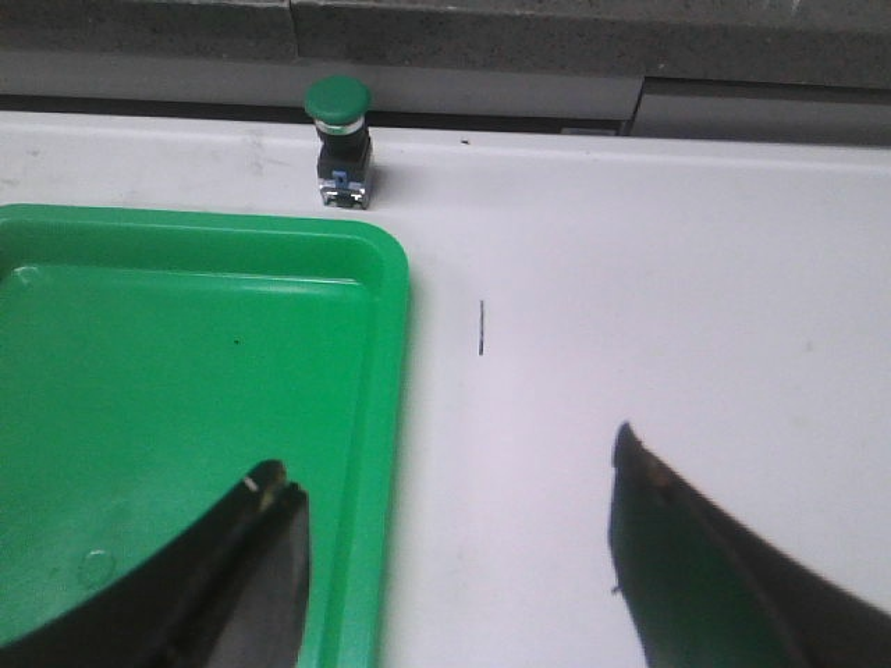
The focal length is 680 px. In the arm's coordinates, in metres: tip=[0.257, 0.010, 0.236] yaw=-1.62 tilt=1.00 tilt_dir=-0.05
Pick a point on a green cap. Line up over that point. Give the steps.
Green cap: at (338, 100)
Spot straight below the gripper: below the image
Gap right in the image ~ -0.061 m
Gap up in the image ~ 0.286 m
Image right, in the arm's axes = (cos(yaw), sin(yaw)) = (cos(-1.62), sin(-1.62)) = (-0.049, -0.999)
Image up, in the arm's axes = (-sin(yaw), cos(yaw)) = (0.999, -0.049)
Move = gap right * image right + gap up * image up = -0.061 * (-0.049, -0.999) + 0.286 * (0.999, -0.049) = (0.289, 0.047) m
Goal = tip + move = (0.257, 0.010) + (0.289, 0.047) = (0.546, 0.057) m
Distance to move = sqrt(0.289**2 + 0.047**2) = 0.293 m
Lined up before moving (within 0.02 m)? 0.293 >= 0.02, so no
